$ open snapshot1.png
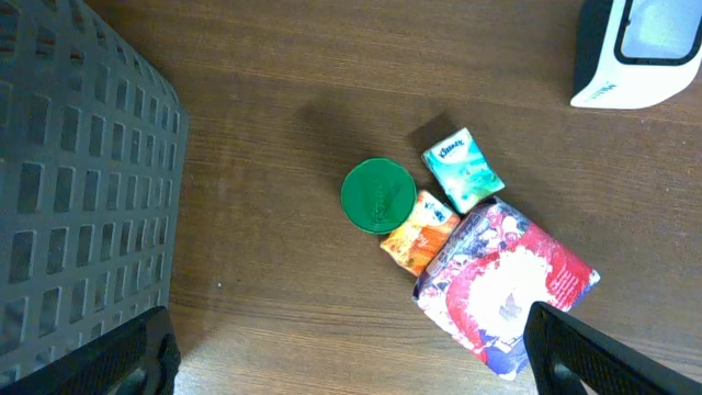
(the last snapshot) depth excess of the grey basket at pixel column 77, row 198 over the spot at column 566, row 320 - 14.9cm
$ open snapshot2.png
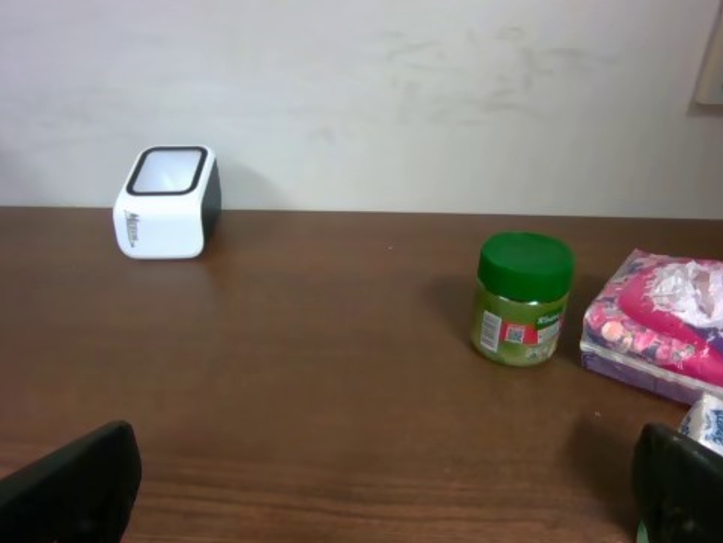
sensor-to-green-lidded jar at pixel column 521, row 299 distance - 33.0cm
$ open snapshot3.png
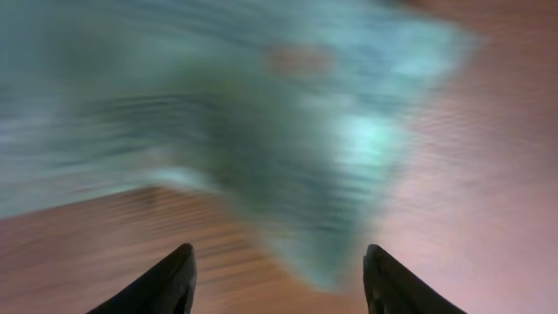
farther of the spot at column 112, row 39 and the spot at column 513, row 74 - The spot at column 513, row 74
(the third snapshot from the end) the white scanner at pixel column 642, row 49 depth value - 31.9cm
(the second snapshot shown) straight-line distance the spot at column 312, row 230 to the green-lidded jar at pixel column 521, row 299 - 30.8cm
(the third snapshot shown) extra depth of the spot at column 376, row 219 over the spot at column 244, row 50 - 4.8cm
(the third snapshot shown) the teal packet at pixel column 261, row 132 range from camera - 9.7cm
